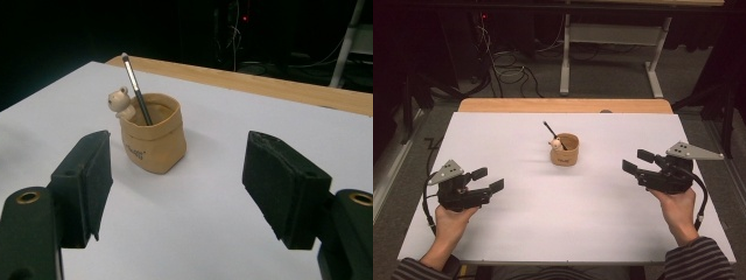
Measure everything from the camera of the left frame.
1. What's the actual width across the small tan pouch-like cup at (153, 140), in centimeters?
Something like 7.4 cm.
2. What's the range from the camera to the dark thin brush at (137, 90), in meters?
Estimated at 0.323 m.
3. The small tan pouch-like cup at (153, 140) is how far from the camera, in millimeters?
Approximately 285 mm.
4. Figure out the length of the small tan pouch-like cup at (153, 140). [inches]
Approximately 4.1 in.
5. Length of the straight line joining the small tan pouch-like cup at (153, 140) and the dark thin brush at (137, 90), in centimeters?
About 7.7 cm.
